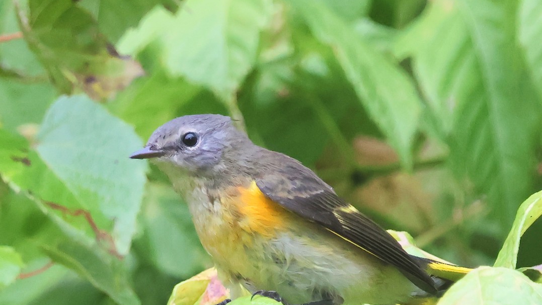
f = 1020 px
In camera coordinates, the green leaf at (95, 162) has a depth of 0.31 meters.
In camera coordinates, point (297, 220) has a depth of 0.31 meters.
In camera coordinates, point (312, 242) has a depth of 0.31 meters.
